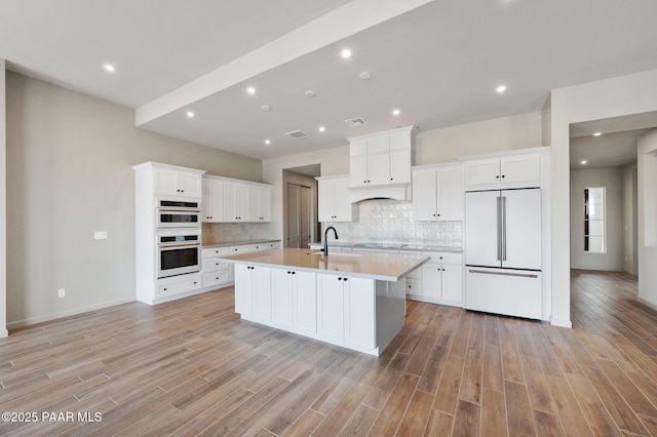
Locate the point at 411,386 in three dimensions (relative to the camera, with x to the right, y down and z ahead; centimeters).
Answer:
(65, 132, 214)

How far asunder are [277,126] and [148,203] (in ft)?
7.83

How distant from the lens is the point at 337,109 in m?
3.89

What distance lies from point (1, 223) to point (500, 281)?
6091mm

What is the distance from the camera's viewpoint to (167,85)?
12.2 feet

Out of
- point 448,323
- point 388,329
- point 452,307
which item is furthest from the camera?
point 452,307

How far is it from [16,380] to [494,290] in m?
5.10

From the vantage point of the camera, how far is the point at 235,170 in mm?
6316

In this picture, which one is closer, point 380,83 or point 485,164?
point 380,83

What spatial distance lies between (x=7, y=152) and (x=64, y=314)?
218cm

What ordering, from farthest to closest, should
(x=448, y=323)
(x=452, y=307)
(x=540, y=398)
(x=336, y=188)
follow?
(x=336, y=188) > (x=452, y=307) > (x=448, y=323) > (x=540, y=398)

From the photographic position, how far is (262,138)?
526cm

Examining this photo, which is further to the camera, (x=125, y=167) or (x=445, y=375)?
(x=125, y=167)

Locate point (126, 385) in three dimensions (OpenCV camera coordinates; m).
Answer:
(-1.62, 1.34, 2.19)

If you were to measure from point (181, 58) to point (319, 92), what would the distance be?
1609 mm

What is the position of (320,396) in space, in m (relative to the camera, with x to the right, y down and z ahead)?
(-0.06, 1.33, 2.03)

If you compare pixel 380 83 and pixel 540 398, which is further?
pixel 380 83

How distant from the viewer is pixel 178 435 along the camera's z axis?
1.67m

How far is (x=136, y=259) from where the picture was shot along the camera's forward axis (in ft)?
14.7

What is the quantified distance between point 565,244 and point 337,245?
3.34 meters

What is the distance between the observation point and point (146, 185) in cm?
432

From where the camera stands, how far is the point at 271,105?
148 inches

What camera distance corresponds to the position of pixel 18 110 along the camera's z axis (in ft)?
11.2
